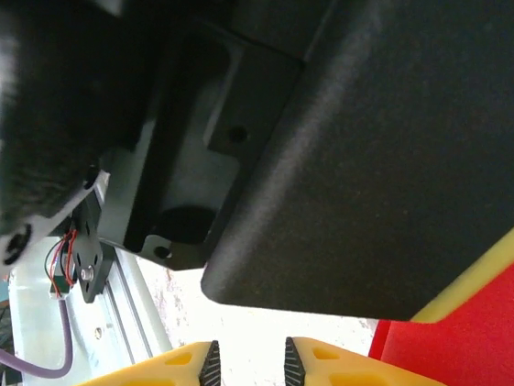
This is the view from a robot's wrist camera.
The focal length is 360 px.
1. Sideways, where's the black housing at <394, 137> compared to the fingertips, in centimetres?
1.6 centimetres right, more or less.
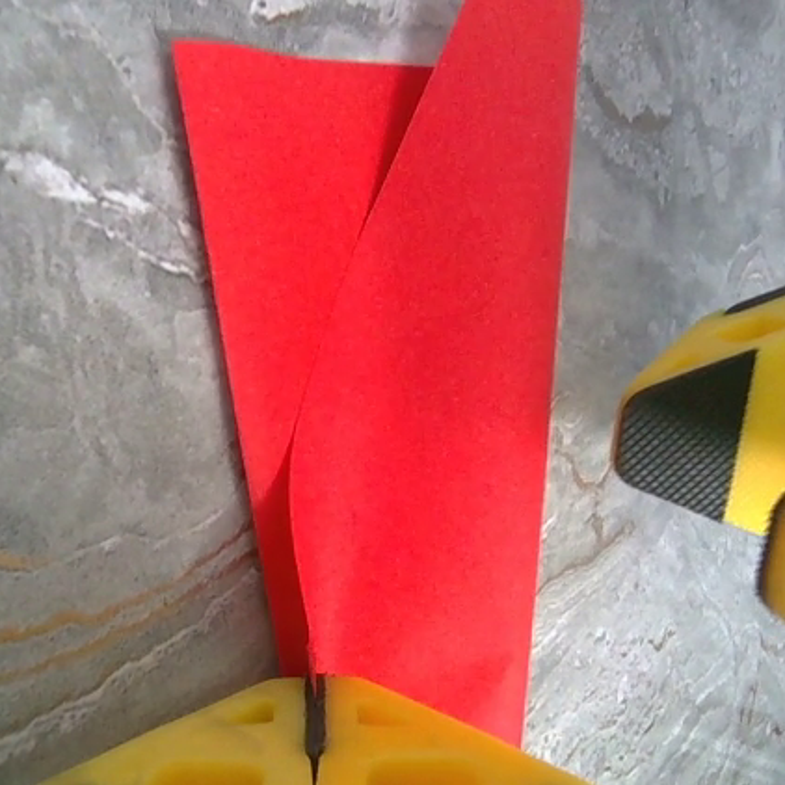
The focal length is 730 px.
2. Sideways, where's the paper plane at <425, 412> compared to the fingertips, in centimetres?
1.6 centimetres right, more or less.
